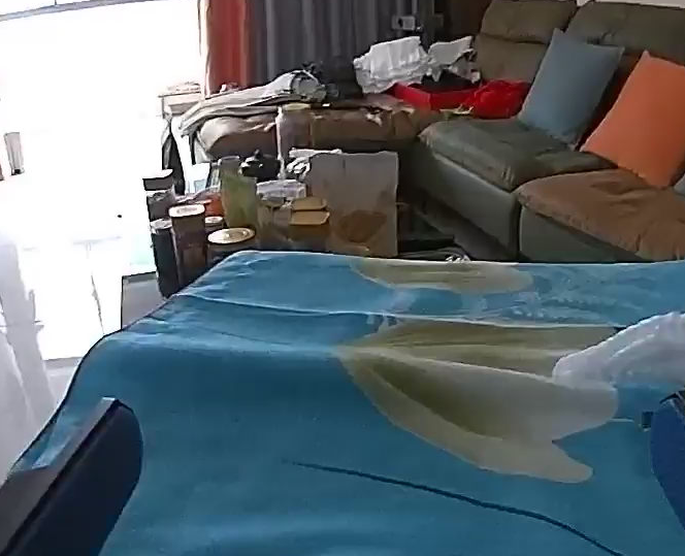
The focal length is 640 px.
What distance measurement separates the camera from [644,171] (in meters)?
1.672

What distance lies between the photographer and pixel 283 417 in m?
0.280

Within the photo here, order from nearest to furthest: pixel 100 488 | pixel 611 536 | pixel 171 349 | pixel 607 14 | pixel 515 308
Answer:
pixel 100 488 < pixel 611 536 < pixel 171 349 < pixel 515 308 < pixel 607 14

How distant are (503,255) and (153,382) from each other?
165.5 centimetres

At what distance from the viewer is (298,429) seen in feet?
0.895

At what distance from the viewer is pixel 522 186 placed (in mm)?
1727

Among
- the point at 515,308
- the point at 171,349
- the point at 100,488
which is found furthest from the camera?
the point at 515,308

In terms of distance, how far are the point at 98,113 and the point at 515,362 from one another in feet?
12.594

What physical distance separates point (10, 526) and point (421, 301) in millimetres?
324

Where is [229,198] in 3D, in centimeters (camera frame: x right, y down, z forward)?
(-21.6, -14.9, 118.9)

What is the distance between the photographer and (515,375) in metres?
0.296

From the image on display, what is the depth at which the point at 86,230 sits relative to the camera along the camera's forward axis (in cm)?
261.8

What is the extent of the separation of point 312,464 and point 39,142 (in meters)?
3.889

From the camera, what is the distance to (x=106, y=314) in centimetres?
196.9

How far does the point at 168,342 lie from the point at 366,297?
0.126 m

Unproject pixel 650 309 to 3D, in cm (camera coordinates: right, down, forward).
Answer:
(18.7, 2.2, 35.6)

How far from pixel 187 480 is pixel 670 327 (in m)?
0.197

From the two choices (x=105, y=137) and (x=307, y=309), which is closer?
(x=307, y=309)

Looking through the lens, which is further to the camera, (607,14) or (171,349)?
(607,14)

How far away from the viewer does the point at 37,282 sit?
2168 mm

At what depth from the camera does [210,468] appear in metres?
0.252

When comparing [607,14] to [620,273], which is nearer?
[620,273]

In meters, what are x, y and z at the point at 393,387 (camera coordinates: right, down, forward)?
(0.023, 0.051, 0.291)
